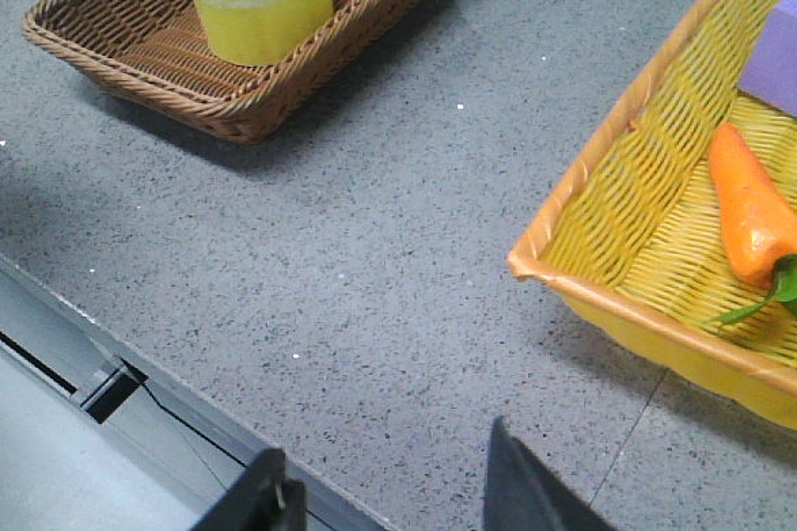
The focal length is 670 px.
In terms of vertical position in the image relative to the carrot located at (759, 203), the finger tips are further down.
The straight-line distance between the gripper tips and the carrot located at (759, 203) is 320 millimetres.
